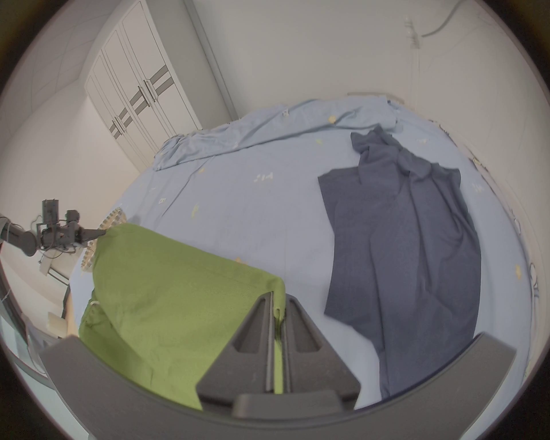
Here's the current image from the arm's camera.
What distance is the point at <283, 159> from the camera at (cm)?
About 40.6 centimetres

What margin of depth does the point at <259, 104> have over the point at <370, 170> (cm)?
About 96.3 centimetres

The point at <283, 159> to the point at <170, 205>, how far (cm)?
About 38.6 centimetres

Who is nearer to the camera, the point at <328, 287> or the point at <147, 193>?
The point at <328, 287>

Looking at this photo, what's the depth of the point at <387, 153> (cm)?
About 26.8 centimetres

